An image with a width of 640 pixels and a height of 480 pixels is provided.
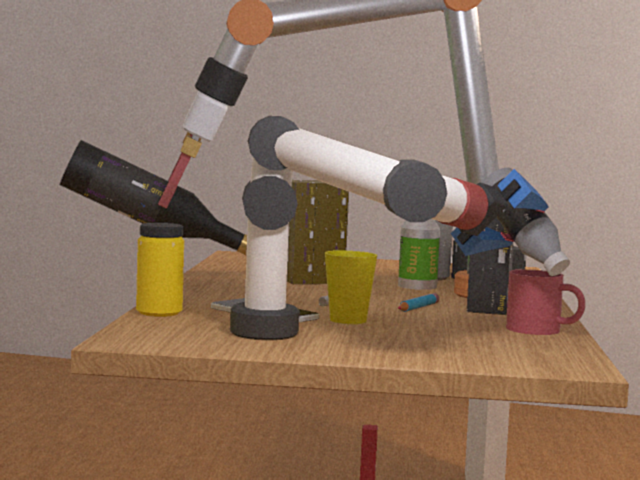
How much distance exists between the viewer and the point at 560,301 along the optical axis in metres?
1.51

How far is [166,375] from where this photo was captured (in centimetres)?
129.5

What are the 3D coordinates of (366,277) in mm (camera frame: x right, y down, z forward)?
(62, 50, 1514)

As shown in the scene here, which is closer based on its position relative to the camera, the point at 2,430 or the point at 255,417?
the point at 2,430

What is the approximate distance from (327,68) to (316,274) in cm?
315.8

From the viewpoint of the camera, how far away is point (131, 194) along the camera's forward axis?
5.556ft

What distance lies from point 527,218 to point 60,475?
2634mm

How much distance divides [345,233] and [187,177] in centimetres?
332.0

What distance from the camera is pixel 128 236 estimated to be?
5208 millimetres

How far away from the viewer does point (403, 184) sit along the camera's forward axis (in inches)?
48.28

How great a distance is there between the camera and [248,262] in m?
1.41

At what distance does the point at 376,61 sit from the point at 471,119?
315.9 cm

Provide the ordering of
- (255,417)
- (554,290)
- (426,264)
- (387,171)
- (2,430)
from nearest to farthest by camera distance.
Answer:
(387,171) < (554,290) < (426,264) < (2,430) < (255,417)

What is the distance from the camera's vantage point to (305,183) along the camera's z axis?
1827 millimetres

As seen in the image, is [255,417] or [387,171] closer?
[387,171]

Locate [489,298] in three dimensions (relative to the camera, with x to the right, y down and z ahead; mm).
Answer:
(244, 84, 1642)

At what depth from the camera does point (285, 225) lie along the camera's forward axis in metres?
1.38

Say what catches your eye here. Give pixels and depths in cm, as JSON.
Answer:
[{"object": "box", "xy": [315, 230], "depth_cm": 184.4}, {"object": "marker", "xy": [419, 302], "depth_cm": 165.6}]
